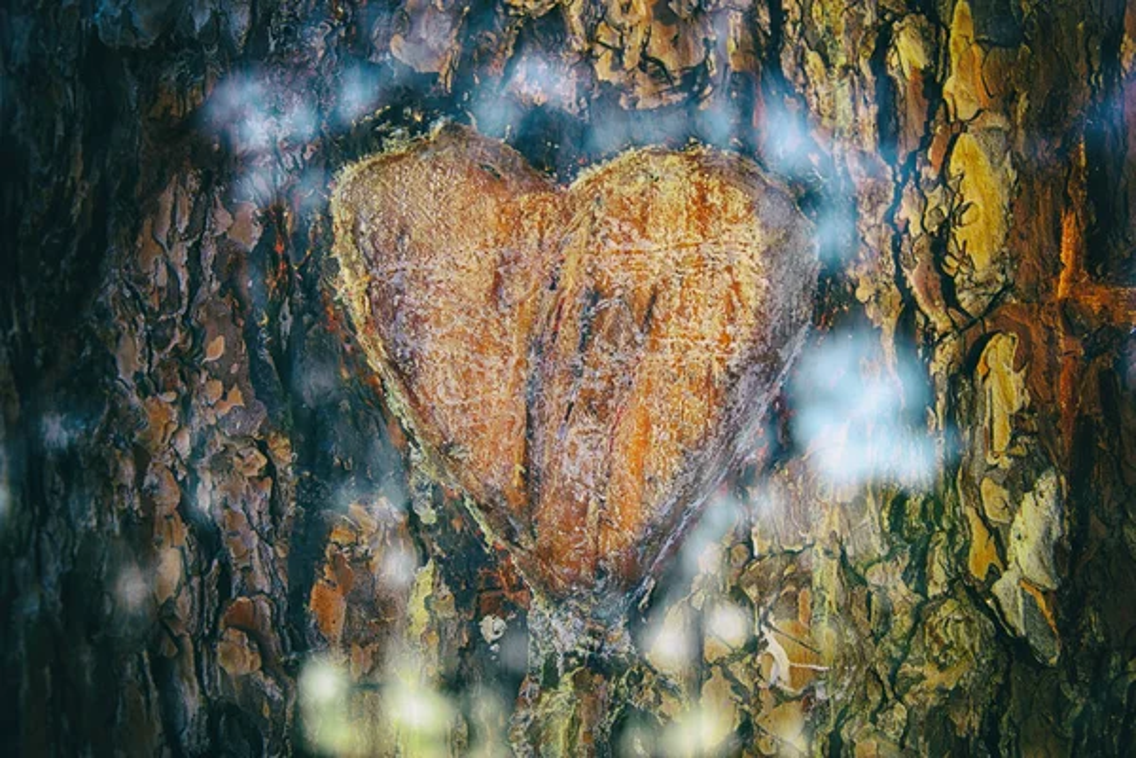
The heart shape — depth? 46.5 centimetres
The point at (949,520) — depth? 47.4 centimetres
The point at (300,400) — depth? 46.7 centimetres
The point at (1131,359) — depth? 46.9 centimetres
